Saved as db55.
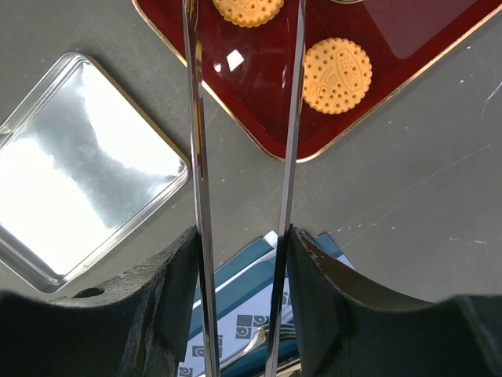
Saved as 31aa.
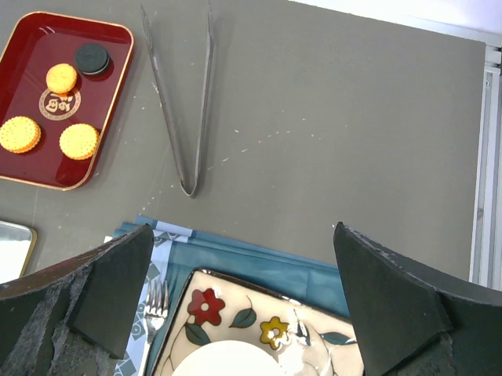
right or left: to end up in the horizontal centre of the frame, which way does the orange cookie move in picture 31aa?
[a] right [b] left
[a]
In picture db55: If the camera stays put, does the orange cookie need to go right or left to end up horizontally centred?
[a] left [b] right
[a]
